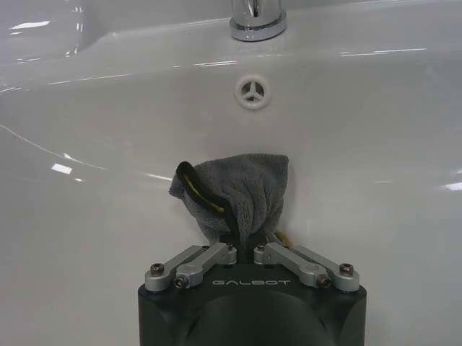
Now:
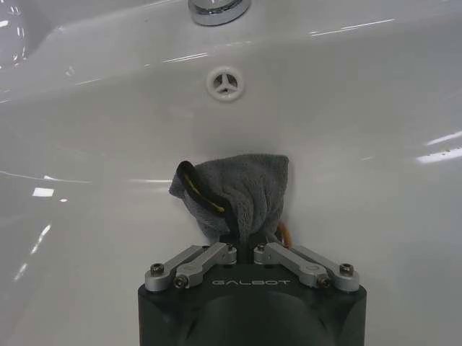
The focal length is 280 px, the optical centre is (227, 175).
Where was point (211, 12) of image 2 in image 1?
[248, 29]
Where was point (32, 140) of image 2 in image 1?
[63, 122]
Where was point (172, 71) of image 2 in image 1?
[204, 73]
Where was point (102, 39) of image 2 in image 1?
[147, 44]
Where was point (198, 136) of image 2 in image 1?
[218, 141]
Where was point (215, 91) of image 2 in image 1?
[241, 98]
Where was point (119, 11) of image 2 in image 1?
[167, 24]
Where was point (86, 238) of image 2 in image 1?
[89, 226]
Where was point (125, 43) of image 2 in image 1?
[166, 49]
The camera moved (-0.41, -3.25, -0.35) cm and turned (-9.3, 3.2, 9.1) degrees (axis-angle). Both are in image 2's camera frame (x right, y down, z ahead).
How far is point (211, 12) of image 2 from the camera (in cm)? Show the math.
Match in image 1: (248, 29)
Lens distortion: small
Corrected for the turn = (248, 29) rotated by (9.3, -3.2, -9.1) degrees = (204, -35)
Shift in y = -35 - 12 = -47 px
Pixels from centre = -35 - 175 = -210 px
Depth = (focal length · move down - pixels from centre · move ahead) / shift = (280 · (-3.25) - (-210) · (-0.35)) / (-47) = (-910 - 73.5) / (-47) = -983.5 / (-47) = 20.9 cm
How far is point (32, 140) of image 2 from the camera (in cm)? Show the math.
Match in image 1: (63, 122)
Lens distortion: small
Corrected for the turn = (63, 122) rotated by (9.3, -3.2, -9.1) degrees = (24, 101)
Shift in y = 101 - 140 = -39 px
Pixels from centre = 101 - 175 = -74 px
Depth = (focal length · move down - pixels from centre · move ahead) / shift = (280 · (-3.25) - (-74) · (-0.35)) / (-39) = (-910 - 25.9) / (-39) = -935.9 / (-39) = 24.0 cm
